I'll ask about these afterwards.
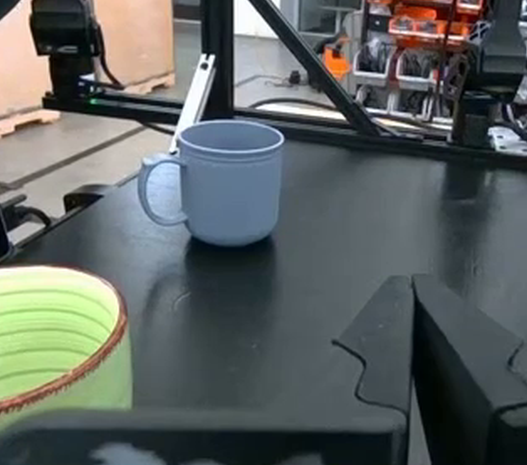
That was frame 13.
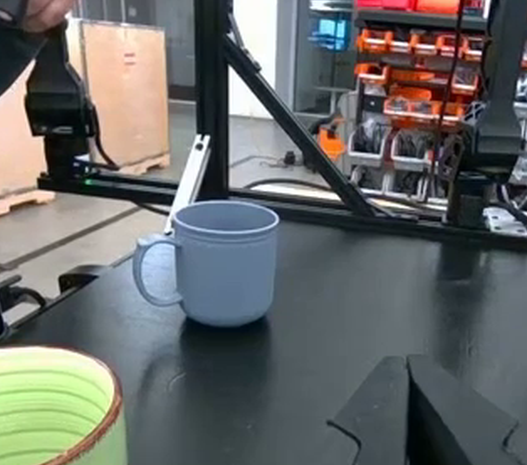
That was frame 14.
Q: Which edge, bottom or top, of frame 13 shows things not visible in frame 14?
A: Bottom
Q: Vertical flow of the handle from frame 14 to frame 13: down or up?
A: Up
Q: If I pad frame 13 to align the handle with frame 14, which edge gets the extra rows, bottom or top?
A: Top
